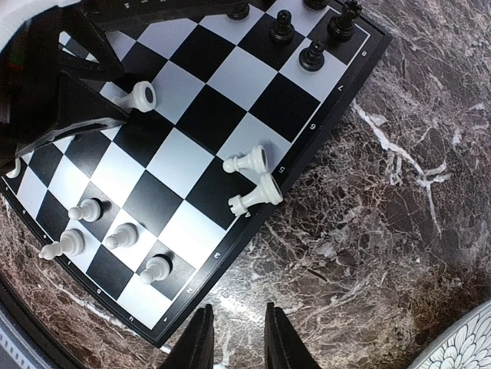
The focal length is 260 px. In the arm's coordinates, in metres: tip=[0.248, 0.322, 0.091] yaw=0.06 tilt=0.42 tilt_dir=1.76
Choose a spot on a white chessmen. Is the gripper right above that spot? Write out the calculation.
White chessmen: pixel (157, 268)
Going straight down, the gripper lands at: (246, 258)
Offset right in the picture ~ -0.054 m
Offset up in the picture ~ -0.001 m
Picture right, in the arm's axes = (cos(yaw), sin(yaw)) = (cos(0.06), sin(0.06)) = (0.998, 0.060)
Picture up, in the arm's axes = (-sin(yaw), cos(yaw)) = (-0.060, 0.998)
Move = offset right * picture right + offset up * picture up = -0.054 * (0.998, 0.060) + (-0.001) * (-0.060, 0.998) = (-0.054, -0.004) m
Target = tip + move = (0.248, 0.322) + (-0.054, -0.004) = (0.194, 0.318) m
Distance to move = sqrt((-0.054)**2 + (-0.004)**2) = 0.054 m
Lined up (within 0.02 m)? 0.054 >= 0.02, so no
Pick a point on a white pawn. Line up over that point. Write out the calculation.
White pawn: pixel (70, 245)
Going straight down, the gripper lands at: (246, 258)
Offset right in the picture ~ -0.122 m
Offset up in the picture ~ 0.008 m
Picture right, in the arm's axes = (cos(yaw), sin(yaw)) = (cos(0.06), sin(0.06)) = (0.998, 0.060)
Picture up, in the arm's axes = (-sin(yaw), cos(yaw)) = (-0.060, 0.998)
Move = offset right * picture right + offset up * picture up = -0.122 * (0.998, 0.060) + 0.008 * (-0.060, 0.998) = (-0.122, 0.001) m
Target = tip + move = (0.248, 0.322) + (-0.122, 0.001) = (0.126, 0.323) m
Distance to move = sqrt((-0.122)**2 + 0.001**2) = 0.122 m
Lined up to begin with (within 0.02 m)? 0.122 >= 0.02, so no
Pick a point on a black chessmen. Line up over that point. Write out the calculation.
Black chessmen: pixel (311, 58)
Going straight down, the gripper lands at: (246, 258)
Offset right in the picture ~ 0.038 m
Offset up in the picture ~ 0.124 m
Picture right, in the arm's axes = (cos(yaw), sin(yaw)) = (cos(0.06), sin(0.06)) = (0.998, 0.060)
Picture up, in the arm's axes = (-sin(yaw), cos(yaw)) = (-0.060, 0.998)
Move = offset right * picture right + offset up * picture up = 0.038 * (0.998, 0.060) + 0.124 * (-0.060, 0.998) = (0.030, 0.126) m
Target = tip + move = (0.248, 0.322) + (0.030, 0.126) = (0.278, 0.448) m
Distance to move = sqrt(0.030**2 + 0.126**2) = 0.130 m
Lined up to begin with (within 0.02 m)? 0.130 >= 0.02, so no
